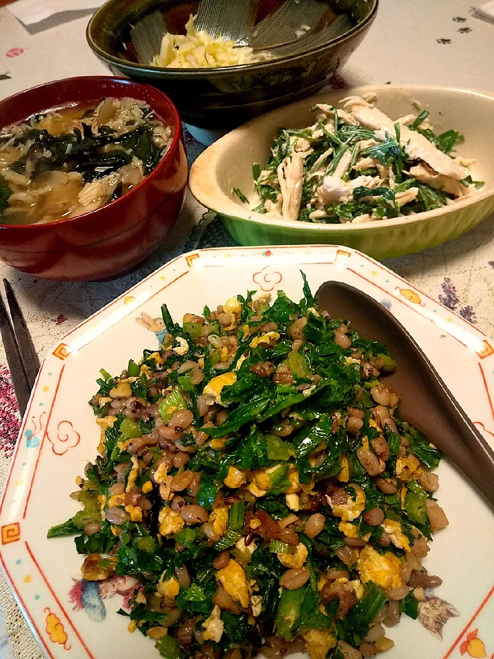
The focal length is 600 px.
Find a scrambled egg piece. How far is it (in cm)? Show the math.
Position in the image: (378, 568)
Opposite edges: (359, 555), (401, 581)
Span in pixels = sqrt((401 - 359)**2 + (581 - 555)**2) = 49 px
Actual span ~ 2.1 cm
Distance = focal length * actual span / span in pixels = 600 * 2.1 / 49 = 25.7 cm
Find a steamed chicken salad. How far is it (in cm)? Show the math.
Position in the image: (359, 168)
Opposite edges: (233, 190), (470, 160)
Span in pixels = sqrt((470 - 233)**2 + (190 - 160)**2) = 239 px
Actual span ~ 15.6 cm
Distance = focal length * actual span / span in pixels = 600 * 15.6 / 239 = 39.2 cm
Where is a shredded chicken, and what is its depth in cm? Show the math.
Position in the image: (406, 138)
Opposite edges: (345, 99), (465, 176)
Span in pixels = sqrt((465 - 345)**2 + (176 - 99)**2) = 143 px
Actual span ~ 9.3 cm
Distance = focal length * actual span / span in pixels = 600 * 9.3 / 143 = 39.0 cm
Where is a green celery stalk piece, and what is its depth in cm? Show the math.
Position in the image: (288, 612)
Opposite edges: (281, 637), (296, 588)
Span in pixels = sqrt((296 - 281)**2 + (637 - 588)**2) = 51 px
Actual span ~ 2.1 cm
Distance = focal length * actual span / span in pixels = 600 * 2.1 / 51 = 24.7 cm
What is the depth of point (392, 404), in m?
0.292
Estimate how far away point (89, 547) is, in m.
0.268
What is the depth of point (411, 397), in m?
0.292
